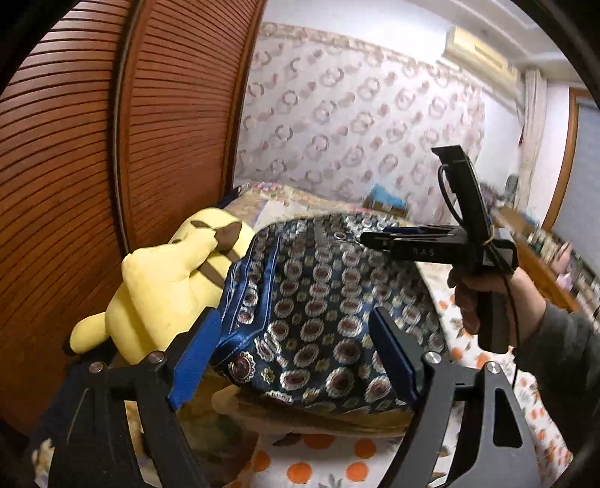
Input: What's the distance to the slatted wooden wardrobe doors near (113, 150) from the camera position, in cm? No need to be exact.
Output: Approximately 36 centimetres.
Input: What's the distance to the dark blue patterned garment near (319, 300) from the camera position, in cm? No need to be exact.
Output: Approximately 16 centimetres.
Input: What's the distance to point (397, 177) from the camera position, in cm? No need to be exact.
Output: Approximately 180 centimetres.
